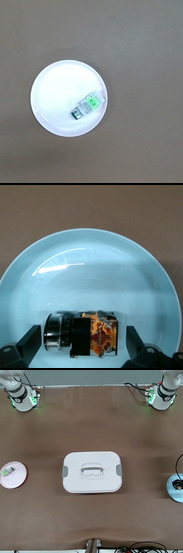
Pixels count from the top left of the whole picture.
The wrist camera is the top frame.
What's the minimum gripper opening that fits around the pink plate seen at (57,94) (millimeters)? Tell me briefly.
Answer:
To fit around the pink plate seen at (57,94), the fingers should spread 183 millimeters.
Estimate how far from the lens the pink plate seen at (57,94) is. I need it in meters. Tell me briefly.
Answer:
The range from the camera to the pink plate seen at (57,94) is 0.619 meters.
